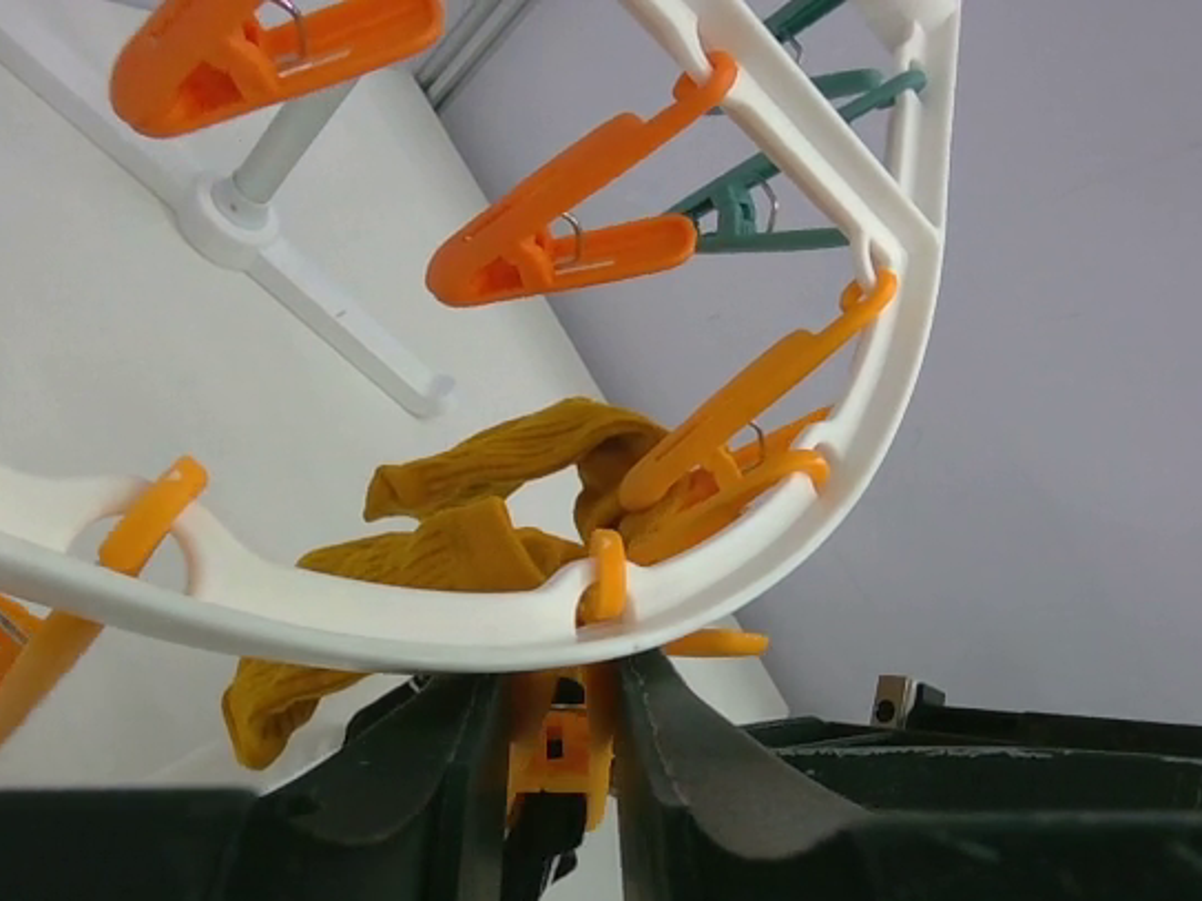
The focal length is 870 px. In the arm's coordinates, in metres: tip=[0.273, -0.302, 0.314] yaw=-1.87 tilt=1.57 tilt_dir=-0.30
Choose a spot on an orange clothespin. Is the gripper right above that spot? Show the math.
Orange clothespin: at (200, 65)
Going straight down, the gripper lands at: (559, 643)
Offset right in the picture ≈ -0.090 m
Offset up in the picture ≈ 0.061 m
Picture right, in the arm's axes = (cos(yaw), sin(yaw)) = (cos(-1.87), sin(-1.87)) = (-0.295, -0.956)
Picture up, in the arm's axes = (-sin(yaw), cos(yaw)) = (0.956, -0.295)
Move = offset right × picture right + offset up × picture up = -0.090 × (-0.295, -0.956) + 0.061 × (0.956, -0.295) = (0.085, 0.068) m
Target = tip + move = (0.273, -0.302) + (0.085, 0.068) = (0.358, -0.234) m
Distance to move = √(0.085² + 0.068²) = 0.109 m
Lined up (within 0.02 m)? 0.109 ≥ 0.02, so no
